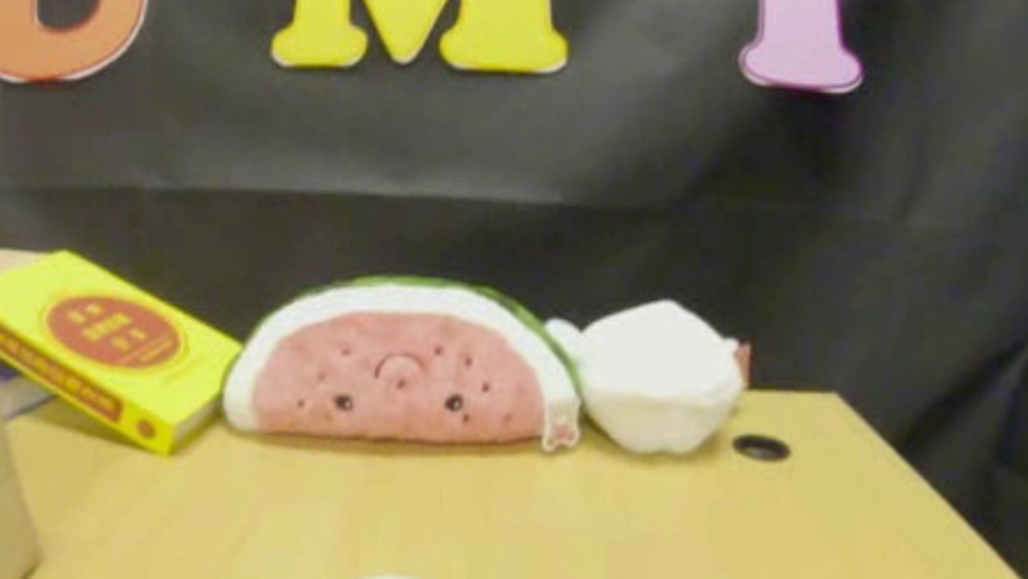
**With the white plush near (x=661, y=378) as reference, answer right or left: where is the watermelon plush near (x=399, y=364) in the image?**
left

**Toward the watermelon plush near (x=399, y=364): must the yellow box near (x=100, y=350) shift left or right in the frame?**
right

